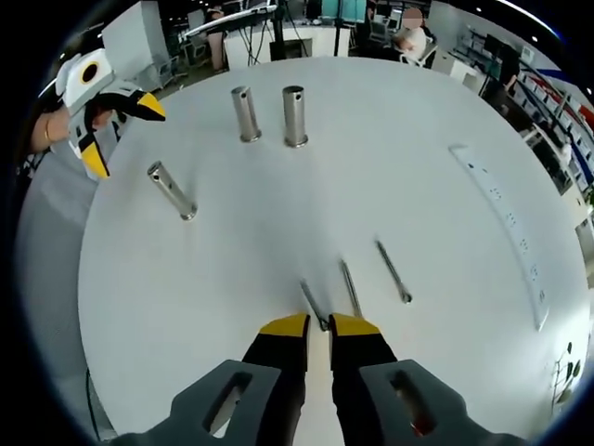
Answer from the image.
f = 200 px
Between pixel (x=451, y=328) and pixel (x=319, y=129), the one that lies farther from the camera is pixel (x=319, y=129).
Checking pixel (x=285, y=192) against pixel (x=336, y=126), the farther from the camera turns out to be pixel (x=336, y=126).
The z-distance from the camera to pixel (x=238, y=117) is 176 mm.
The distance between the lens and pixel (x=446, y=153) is 207 mm.
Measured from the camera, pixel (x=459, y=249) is 145 mm away.
